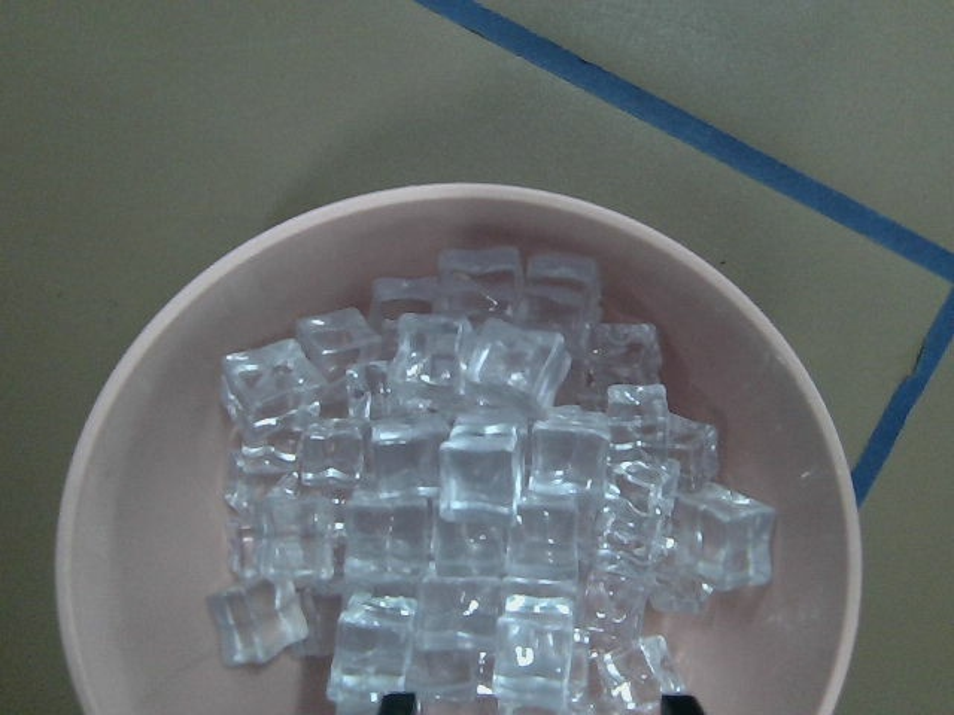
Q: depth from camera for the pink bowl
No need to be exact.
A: 8 inches.
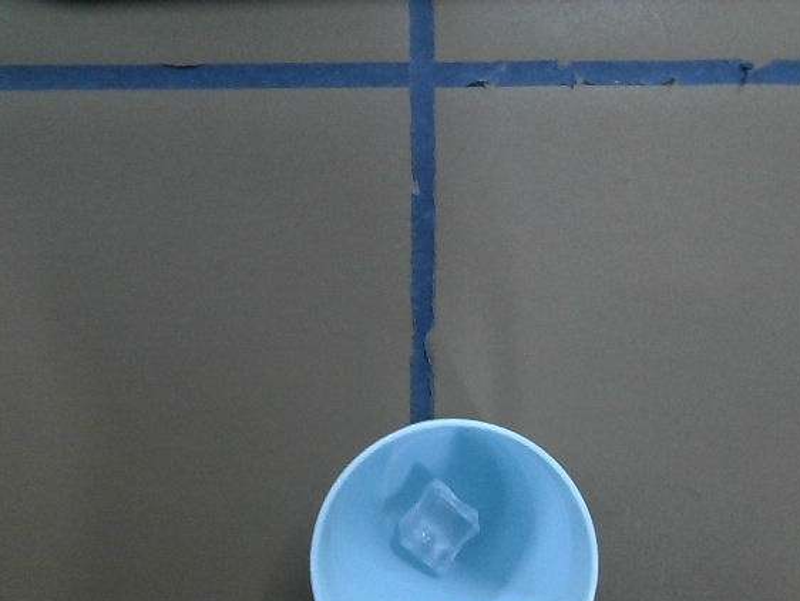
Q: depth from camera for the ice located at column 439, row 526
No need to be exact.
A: 10 inches.
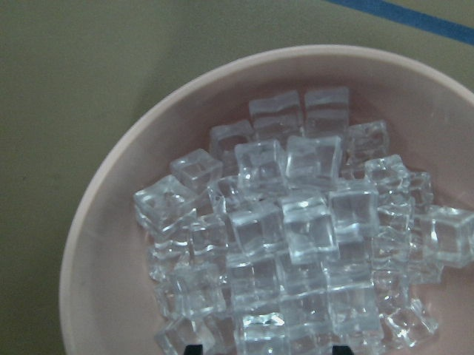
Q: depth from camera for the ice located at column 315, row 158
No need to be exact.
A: 6 inches.
